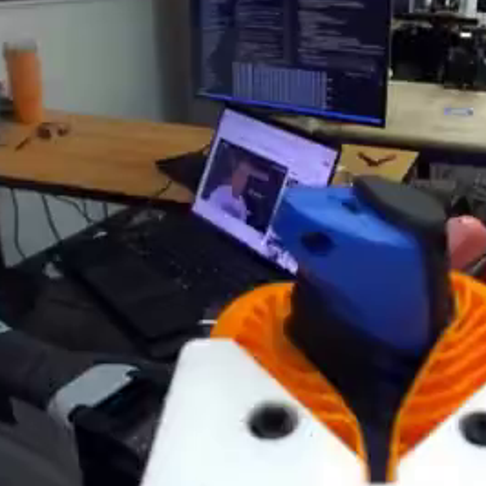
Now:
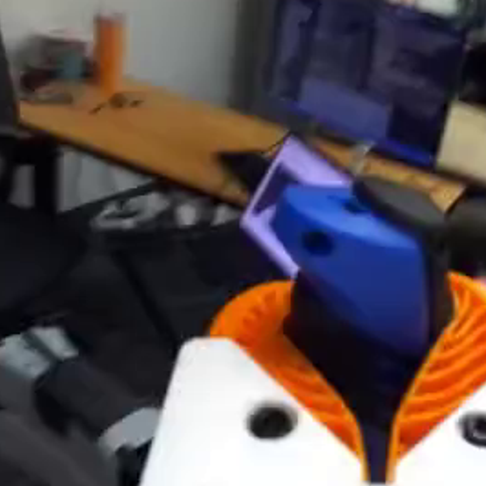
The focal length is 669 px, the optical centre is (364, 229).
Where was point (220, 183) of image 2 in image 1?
[163, 187]
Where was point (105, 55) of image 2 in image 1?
[21, 89]
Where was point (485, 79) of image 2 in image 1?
[416, 62]
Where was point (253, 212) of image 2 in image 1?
[202, 198]
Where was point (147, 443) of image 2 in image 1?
[106, 400]
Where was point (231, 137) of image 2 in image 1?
[170, 146]
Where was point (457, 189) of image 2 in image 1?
[412, 154]
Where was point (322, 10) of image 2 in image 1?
out of view
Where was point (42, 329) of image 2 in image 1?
out of view
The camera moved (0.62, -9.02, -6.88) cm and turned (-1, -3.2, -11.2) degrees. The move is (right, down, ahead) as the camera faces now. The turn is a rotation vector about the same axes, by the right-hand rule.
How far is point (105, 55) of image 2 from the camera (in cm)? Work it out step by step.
Match in image 1: (21, 89)
Lens distortion: small
Without the rotation = (21, 89) rotated by (1, 3.2, 11.2) degrees = (99, 21)
Parallax in y = 21 - 55 = -34 px
Pixels from centre = 21 - 229 = -208 px
Depth = (focal length × move down - pixels from centre × move ahead) / parallax = (669 × (-9.02) - (-208) × (-6.88)) / (-34) = (-6034.38 - 1431.04) / (-34) = -7465.42 / (-34) = 219.6 cm
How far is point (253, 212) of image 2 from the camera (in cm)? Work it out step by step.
Match in image 1: (202, 198)
Lens distortion: small
Without the rotation = (202, 198) rotated by (1, 3.2, 11.2) degrees = (251, 160)
Parallax in y = 160 - 212 = -52 px
Pixels from centre = 160 - 229 = -69 px
Depth = (focal length × move down - pixels from centre × move ahead) / parallax = (669 × (-9.02) - (-69) × (-6.88)) / (-52) = (-6034.38 - 474.72) / (-52) = -6509.1 / (-52) = 125.2 cm
